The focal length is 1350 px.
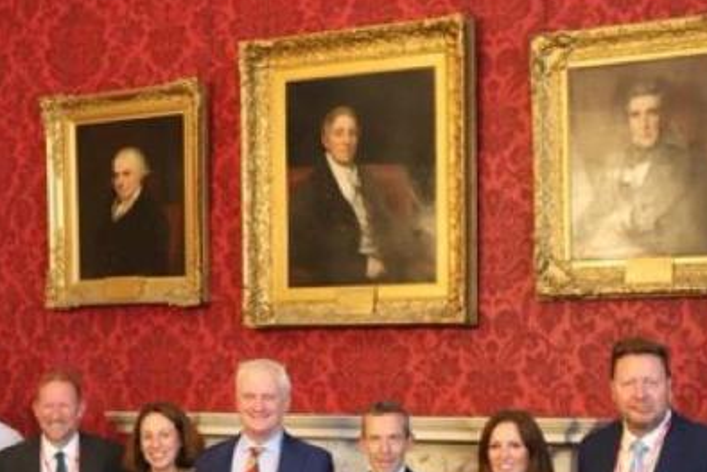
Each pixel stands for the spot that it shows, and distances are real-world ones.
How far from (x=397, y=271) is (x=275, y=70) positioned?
43.5 inches

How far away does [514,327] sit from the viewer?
18.1ft

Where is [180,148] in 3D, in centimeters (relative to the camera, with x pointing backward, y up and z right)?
(-639, 41, -82)

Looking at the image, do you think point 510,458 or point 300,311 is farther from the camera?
point 300,311

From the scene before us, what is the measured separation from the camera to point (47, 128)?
22.2 feet

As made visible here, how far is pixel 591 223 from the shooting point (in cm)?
533

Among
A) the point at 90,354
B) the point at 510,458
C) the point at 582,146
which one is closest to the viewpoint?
the point at 510,458

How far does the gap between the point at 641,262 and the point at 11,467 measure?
8.41 ft

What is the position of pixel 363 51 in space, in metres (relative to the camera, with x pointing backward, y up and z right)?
(-5.90, 0.80, 0.04)

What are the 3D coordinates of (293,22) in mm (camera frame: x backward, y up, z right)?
(-6163, 966, -272)

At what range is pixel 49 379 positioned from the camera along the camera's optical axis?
522 centimetres

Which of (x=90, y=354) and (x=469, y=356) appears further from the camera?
(x=90, y=354)

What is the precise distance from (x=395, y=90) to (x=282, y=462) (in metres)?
1.82

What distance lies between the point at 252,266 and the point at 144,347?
773 millimetres

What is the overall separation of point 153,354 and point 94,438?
122 cm

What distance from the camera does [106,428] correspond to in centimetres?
653

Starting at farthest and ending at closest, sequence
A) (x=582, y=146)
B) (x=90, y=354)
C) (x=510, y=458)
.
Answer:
(x=90, y=354)
(x=582, y=146)
(x=510, y=458)

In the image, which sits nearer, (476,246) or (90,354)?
(476,246)

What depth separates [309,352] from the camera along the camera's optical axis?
6.01 meters

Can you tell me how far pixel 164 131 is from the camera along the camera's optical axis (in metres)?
6.44

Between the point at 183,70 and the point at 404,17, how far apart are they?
1.21 meters

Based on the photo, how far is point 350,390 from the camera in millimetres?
5886

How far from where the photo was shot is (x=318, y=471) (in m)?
4.81
